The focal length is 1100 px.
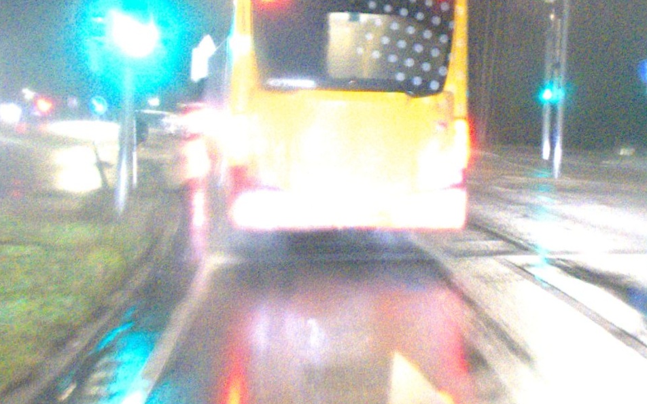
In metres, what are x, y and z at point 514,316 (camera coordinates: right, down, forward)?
(1.47, 0.84, 8.43)

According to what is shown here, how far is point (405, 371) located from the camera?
11.0 meters

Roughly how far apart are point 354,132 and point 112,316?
358cm

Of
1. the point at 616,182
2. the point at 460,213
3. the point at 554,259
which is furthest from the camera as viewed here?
the point at 616,182

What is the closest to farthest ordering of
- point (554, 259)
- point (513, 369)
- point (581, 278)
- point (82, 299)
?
point (513, 369) < point (82, 299) < point (581, 278) < point (554, 259)

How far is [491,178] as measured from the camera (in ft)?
36.6

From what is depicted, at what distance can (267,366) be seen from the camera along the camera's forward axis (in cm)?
1098

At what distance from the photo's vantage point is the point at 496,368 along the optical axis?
6.80 metres

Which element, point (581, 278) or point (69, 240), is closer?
point (581, 278)

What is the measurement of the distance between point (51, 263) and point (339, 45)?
3.41 meters

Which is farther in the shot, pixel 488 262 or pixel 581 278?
pixel 488 262

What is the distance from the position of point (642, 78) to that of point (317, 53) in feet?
69.1

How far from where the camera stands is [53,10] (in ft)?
52.6

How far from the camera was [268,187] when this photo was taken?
434 inches

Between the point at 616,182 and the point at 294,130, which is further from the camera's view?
the point at 616,182

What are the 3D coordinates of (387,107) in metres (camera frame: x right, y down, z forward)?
(0.64, -0.91, 11.00)

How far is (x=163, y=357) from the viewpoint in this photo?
7.24 meters

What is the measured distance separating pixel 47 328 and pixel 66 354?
567 millimetres

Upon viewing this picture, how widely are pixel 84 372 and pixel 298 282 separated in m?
3.98

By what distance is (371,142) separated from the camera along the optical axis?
11.0 meters

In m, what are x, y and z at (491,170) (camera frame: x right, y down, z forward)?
(1.72, -0.30, 11.17)

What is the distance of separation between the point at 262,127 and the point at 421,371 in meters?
2.83

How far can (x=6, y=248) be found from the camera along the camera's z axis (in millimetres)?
11141
